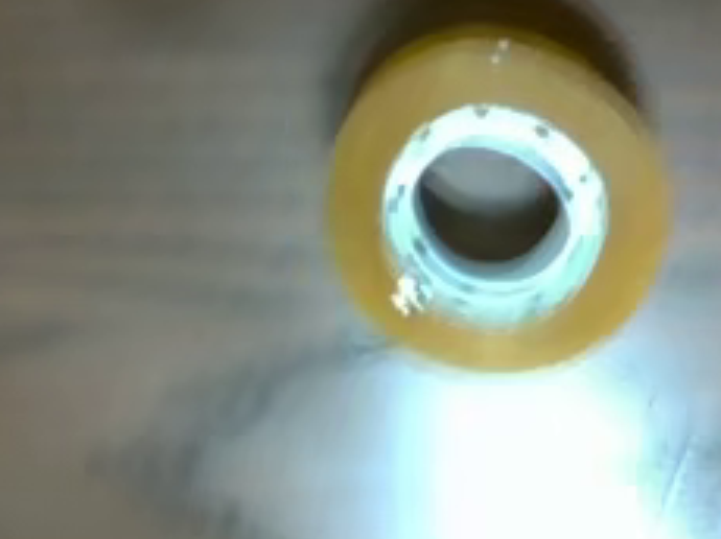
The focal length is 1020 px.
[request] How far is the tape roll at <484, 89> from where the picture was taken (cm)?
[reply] 16 cm
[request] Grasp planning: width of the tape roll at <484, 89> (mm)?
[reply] 54 mm
